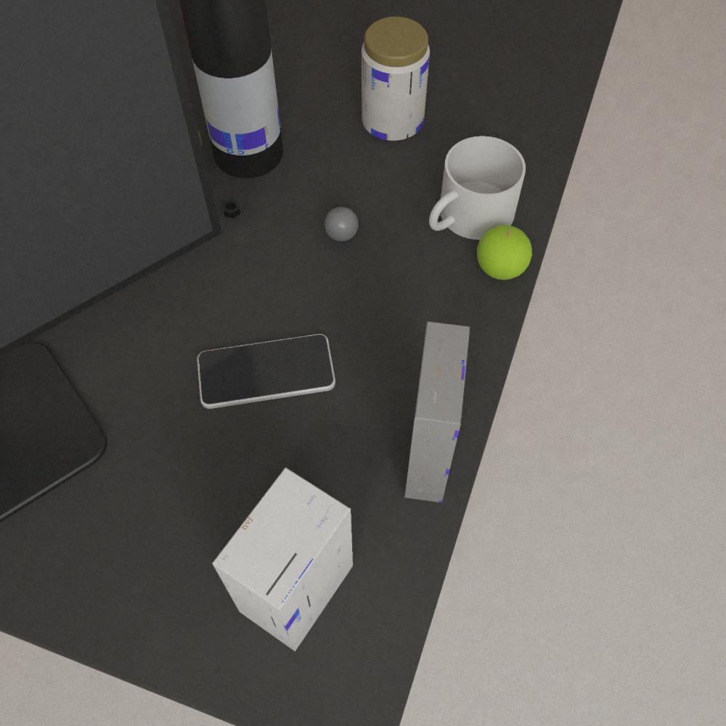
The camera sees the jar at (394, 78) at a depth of ninety-five centimetres.
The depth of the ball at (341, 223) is ninety-three centimetres.
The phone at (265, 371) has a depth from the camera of eighty-six centimetres.
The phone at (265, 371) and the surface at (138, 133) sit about twenty-nine centimetres from each other.
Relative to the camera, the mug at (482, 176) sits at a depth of ninety-nine centimetres.
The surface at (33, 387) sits eighty-five centimetres from the camera.
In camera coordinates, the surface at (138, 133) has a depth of sixty-five centimetres.
